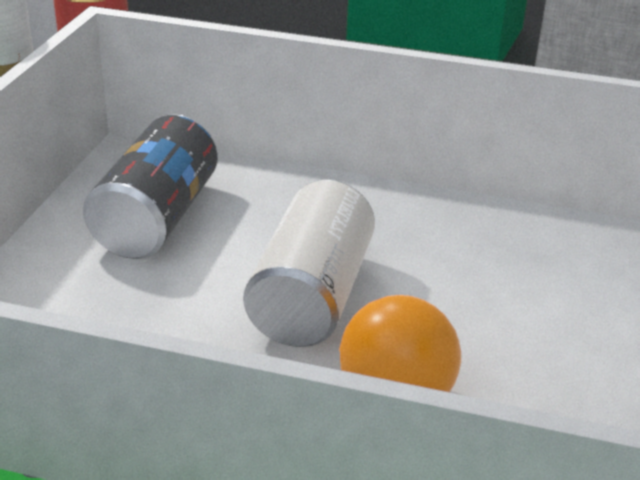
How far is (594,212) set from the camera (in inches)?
32.16

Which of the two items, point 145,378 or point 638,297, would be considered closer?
point 145,378

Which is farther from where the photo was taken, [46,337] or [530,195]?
[530,195]

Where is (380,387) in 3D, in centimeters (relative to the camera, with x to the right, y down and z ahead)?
(2.9, 7.0, 46.5)

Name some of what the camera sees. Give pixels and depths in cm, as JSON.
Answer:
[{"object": "can", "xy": [151, 187], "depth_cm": 71.4}]

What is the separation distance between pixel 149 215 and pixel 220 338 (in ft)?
0.359

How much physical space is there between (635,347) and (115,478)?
1.188ft

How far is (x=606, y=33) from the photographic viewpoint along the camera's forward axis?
283.1cm

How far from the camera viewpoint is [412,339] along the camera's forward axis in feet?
1.868

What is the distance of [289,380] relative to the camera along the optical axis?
471mm

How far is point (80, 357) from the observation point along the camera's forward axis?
50.1 centimetres

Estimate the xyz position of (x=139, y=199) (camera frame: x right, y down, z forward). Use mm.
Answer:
(-130, -29, 704)

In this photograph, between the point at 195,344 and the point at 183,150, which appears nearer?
the point at 195,344

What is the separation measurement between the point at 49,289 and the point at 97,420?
208 mm

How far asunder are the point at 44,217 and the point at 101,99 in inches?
5.65

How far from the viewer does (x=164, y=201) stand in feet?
2.357

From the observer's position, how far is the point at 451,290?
2.369 ft

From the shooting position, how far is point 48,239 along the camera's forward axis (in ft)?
2.492
